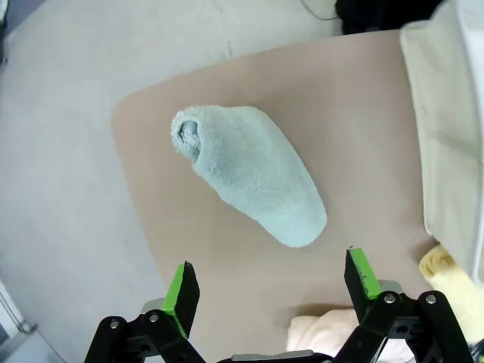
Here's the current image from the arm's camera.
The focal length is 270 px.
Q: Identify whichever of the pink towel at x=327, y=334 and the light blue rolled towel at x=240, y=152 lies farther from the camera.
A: the pink towel
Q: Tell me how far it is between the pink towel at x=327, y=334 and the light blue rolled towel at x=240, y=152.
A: ~0.308 m
